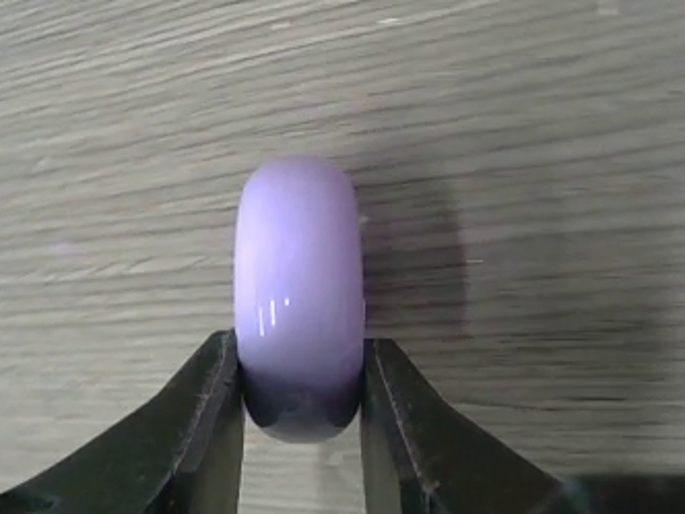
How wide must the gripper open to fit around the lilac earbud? 19 mm
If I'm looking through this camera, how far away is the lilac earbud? 124 mm
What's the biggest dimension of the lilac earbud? 46 mm
